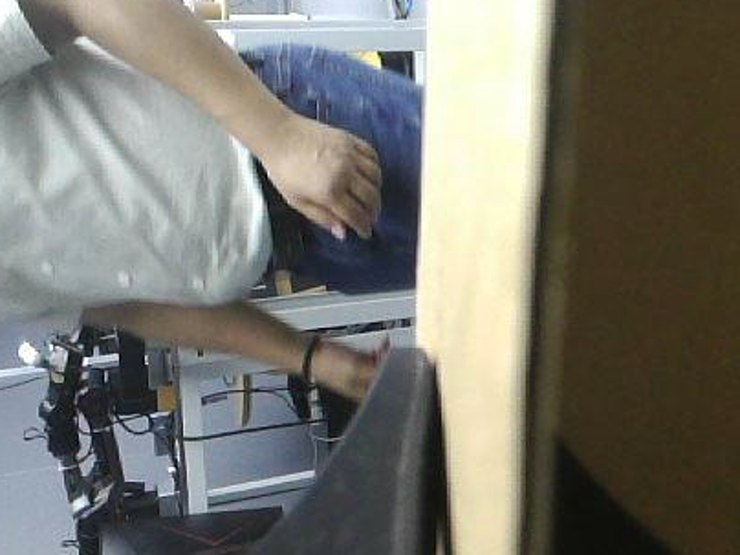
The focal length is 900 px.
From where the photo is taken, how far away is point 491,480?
84 mm

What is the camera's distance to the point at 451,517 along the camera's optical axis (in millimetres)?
105

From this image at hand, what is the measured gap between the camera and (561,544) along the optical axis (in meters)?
0.074

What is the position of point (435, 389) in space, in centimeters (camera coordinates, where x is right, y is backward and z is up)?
(0.8, -10.6, -1.3)

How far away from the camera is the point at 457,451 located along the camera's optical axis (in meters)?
0.103

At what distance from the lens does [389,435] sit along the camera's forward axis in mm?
95

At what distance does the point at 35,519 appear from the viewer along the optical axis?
3.259 metres

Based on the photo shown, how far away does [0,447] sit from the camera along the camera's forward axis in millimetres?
3492

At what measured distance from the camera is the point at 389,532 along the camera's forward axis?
0.256 feet

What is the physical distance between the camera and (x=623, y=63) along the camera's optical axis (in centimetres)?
7.0

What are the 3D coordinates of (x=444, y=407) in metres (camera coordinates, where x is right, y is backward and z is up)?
(0.008, -0.101, -0.014)

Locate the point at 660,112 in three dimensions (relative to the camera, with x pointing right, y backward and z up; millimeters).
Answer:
(24, -71, 13)
